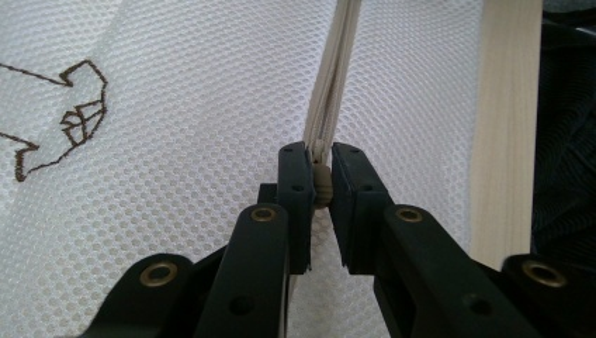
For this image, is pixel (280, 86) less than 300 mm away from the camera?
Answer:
yes
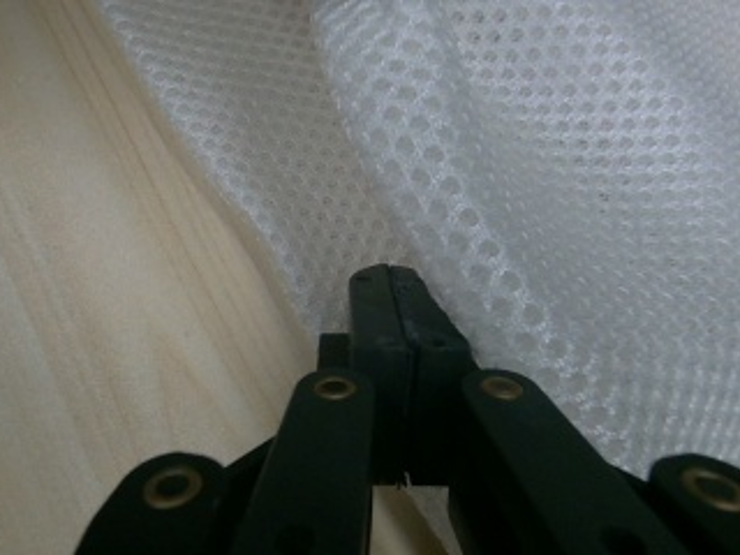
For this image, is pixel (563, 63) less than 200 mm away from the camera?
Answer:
yes
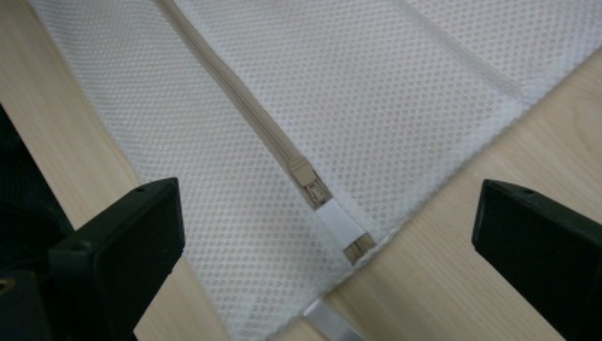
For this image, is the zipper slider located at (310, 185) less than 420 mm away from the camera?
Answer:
yes
